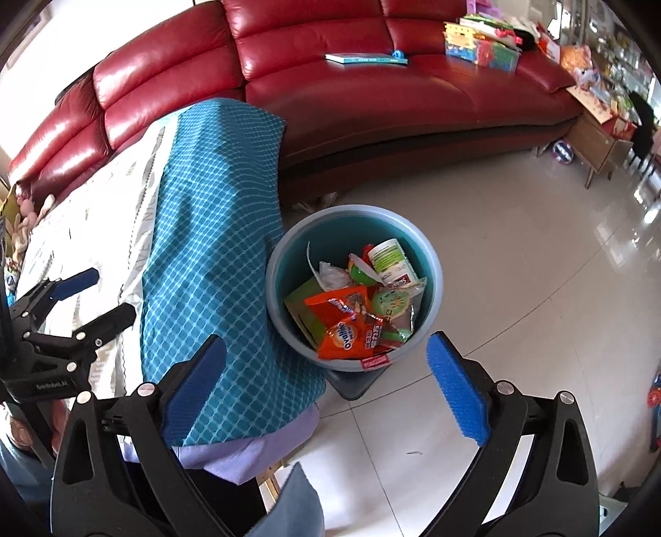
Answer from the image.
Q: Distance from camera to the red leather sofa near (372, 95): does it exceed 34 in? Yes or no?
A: no
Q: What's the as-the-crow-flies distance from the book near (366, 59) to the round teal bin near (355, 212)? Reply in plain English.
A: Estimated: 30.3 in.
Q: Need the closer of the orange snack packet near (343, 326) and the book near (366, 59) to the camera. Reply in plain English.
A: The orange snack packet is nearer the lens.
